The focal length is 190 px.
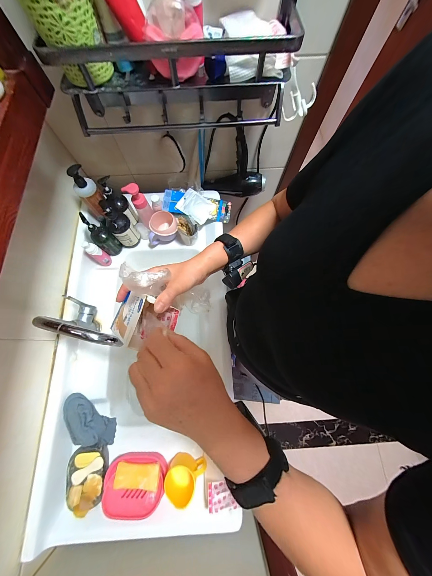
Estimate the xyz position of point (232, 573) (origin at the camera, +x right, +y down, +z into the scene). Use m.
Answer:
(0.038, 0.634, 0.431)

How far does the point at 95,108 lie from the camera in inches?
20.72

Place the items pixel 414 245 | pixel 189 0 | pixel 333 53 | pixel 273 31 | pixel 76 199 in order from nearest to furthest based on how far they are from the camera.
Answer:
pixel 414 245
pixel 189 0
pixel 273 31
pixel 333 53
pixel 76 199

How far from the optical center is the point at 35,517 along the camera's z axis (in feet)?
1.501

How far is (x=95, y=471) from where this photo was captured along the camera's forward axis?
506 millimetres

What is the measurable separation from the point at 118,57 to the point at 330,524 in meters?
0.730

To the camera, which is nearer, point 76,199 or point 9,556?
point 9,556

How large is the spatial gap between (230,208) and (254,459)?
0.695 metres

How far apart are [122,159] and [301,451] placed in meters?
1.758

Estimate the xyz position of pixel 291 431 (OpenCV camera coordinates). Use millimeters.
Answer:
(476, 902, 1214)

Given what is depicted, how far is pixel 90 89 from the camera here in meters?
0.385

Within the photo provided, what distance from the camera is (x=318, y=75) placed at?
51.5 centimetres

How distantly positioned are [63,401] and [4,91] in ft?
2.234

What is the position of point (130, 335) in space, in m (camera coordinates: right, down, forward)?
(-0.120, 0.067, 0.270)

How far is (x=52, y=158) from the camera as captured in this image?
1.925ft

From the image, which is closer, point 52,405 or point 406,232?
point 406,232

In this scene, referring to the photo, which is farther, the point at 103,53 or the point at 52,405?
the point at 52,405

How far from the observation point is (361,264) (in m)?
0.166

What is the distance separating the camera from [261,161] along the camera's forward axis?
2.355 ft

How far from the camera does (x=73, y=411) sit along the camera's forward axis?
0.507 metres

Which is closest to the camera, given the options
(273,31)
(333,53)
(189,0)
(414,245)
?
(414,245)

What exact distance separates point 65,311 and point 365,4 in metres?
1.006

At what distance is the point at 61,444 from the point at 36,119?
0.789m
